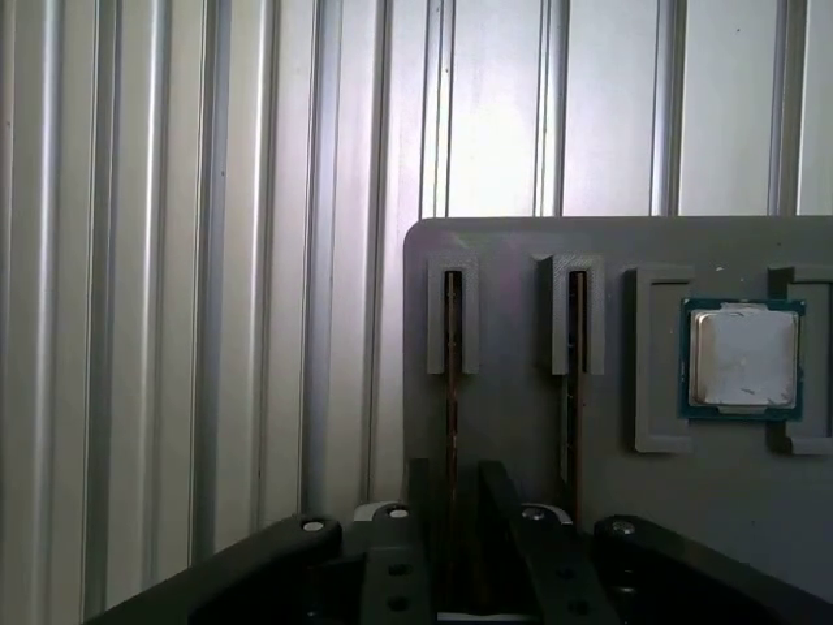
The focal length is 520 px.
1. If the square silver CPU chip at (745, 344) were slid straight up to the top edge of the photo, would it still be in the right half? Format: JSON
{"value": "yes"}
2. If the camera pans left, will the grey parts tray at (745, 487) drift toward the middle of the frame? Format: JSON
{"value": "no"}
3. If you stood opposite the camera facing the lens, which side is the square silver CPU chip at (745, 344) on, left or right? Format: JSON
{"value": "left"}
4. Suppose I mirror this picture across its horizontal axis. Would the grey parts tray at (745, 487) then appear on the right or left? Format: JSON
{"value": "right"}
